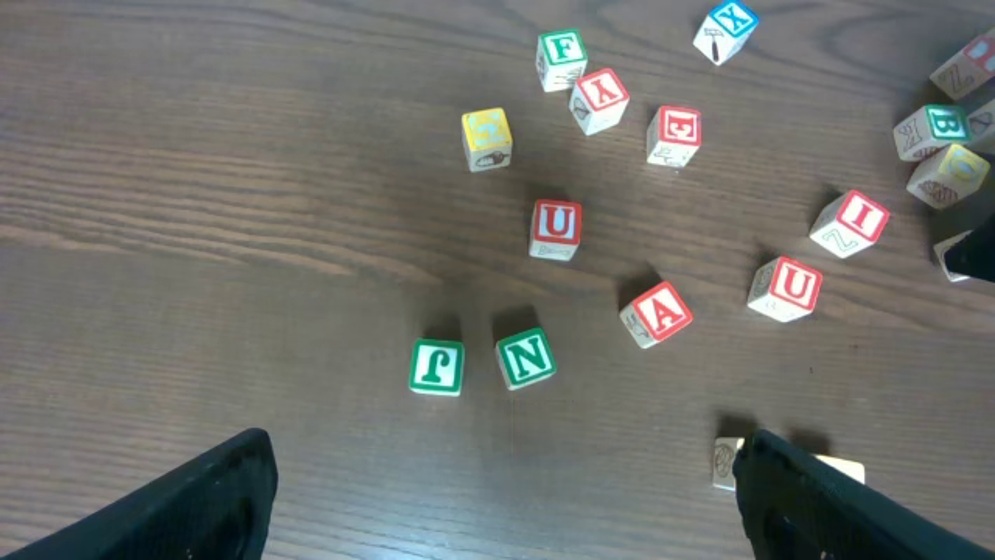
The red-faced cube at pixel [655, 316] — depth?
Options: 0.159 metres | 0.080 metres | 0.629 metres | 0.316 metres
0.316 metres
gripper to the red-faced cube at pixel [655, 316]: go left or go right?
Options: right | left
right
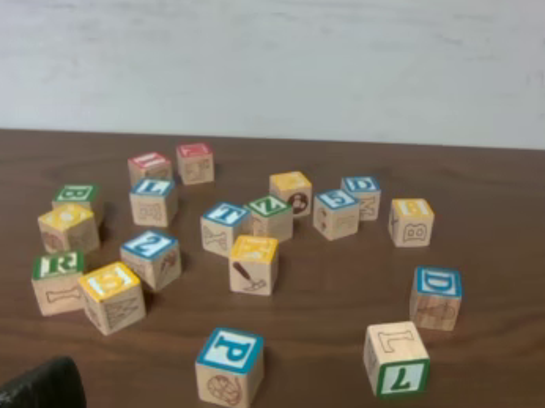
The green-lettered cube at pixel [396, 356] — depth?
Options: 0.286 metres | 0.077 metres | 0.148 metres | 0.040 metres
0.286 metres
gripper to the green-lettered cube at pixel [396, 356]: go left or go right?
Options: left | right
right
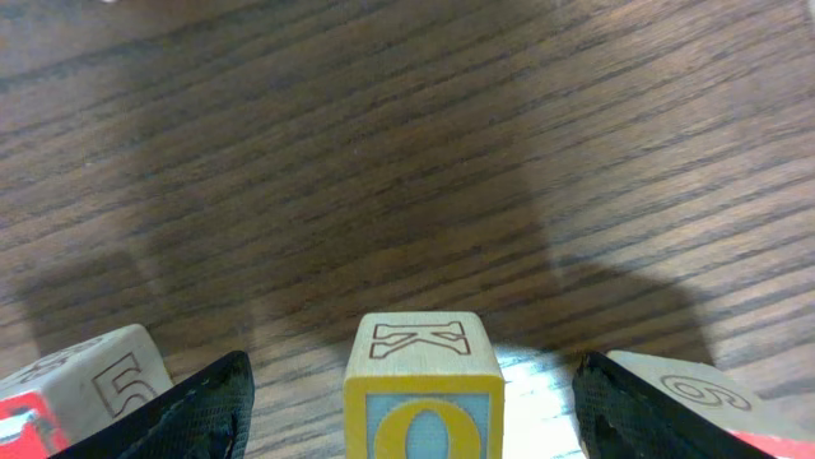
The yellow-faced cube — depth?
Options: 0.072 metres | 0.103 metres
0.072 metres
